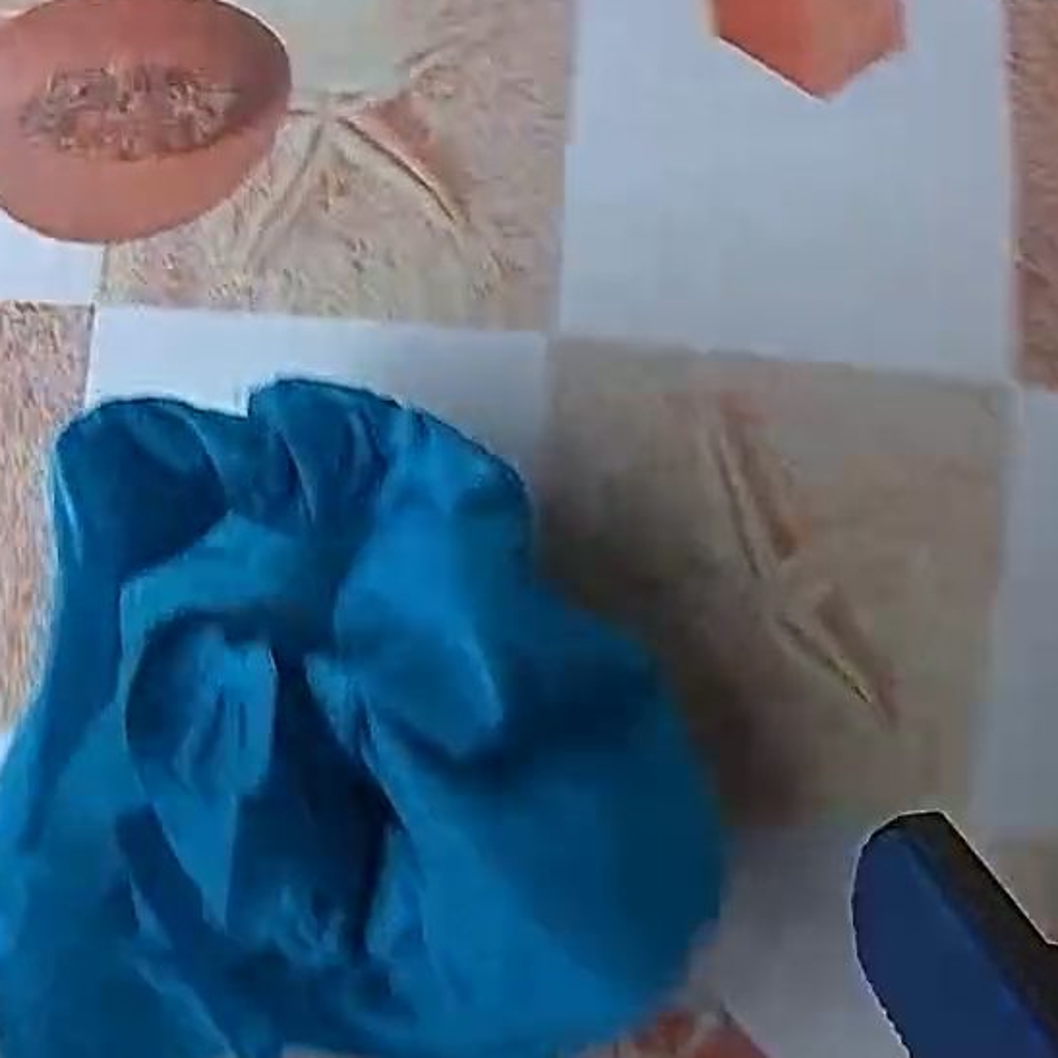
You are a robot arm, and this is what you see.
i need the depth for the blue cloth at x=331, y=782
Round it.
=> Looking through the camera, the blue cloth at x=331, y=782 is about 5 in away.
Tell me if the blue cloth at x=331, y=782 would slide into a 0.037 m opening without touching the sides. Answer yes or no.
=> No.
